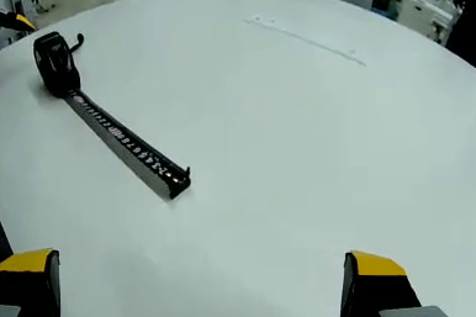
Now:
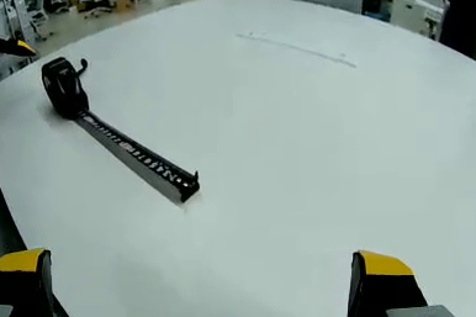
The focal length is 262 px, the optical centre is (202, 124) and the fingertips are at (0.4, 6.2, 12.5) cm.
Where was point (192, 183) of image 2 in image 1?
[183, 179]
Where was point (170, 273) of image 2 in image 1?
[163, 268]
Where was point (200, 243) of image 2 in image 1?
[188, 243]
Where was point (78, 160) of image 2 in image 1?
[65, 145]
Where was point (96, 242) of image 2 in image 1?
[81, 236]
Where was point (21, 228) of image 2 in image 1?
[3, 221]
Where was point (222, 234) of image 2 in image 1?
[212, 235]
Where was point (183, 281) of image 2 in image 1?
[175, 277]
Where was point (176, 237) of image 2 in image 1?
[166, 232]
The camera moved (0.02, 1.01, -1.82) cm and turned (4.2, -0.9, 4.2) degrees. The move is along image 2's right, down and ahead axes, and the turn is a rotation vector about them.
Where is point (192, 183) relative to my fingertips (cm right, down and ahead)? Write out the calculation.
Same point in image 1: (183, 179)
Lens distortion: small
Without the rotation = (183, 179) rotated by (-4.2, 0.9, -4.2) degrees = (192, 200)
Shift in y = 200 - 183 = 17 px
Pixels from centre = 200 - 124 = 76 px
Depth = (focal length * move down - pixels from centre * move ahead) / shift = (262 * 1.01 - 76 * (-1.82)) / 17 = (264.62 - (-138.32)) / 17 = 402.94 / 17 = 23.7 cm
Right of the camera = (x - centre x) * depth / focal length = (192 - 202) * 23.7 / 262 = -0.9 cm
Down from the camera = (y - centre y) * depth / focal length = (183 - 124) * 23.7 / 262 = 5.3 cm
Offset = (right, down, depth) - fingertips = (-0.9, 5.3, 23.7) - (0.4, 6.2, 12.5) = (-1.3, -0.9, 11.2) cm
Would the fingertips close on that exact spot? no
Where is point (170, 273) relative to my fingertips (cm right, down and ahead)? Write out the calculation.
Same point in image 1: (163, 268)
Lens distortion: too large to triangulate
Depth by eye ~ 17.5 cm
Right of the camera ~ -2.4 cm
Down from the camera ~ 11.3 cm
Offset = (right, down, depth) - fingertips = (-2.4, 11.3, 17.5) - (0.4, 6.2, 12.5) = (-2.8, 5.1, 5.0) cm
Would the fingertips close on that exact spot? no
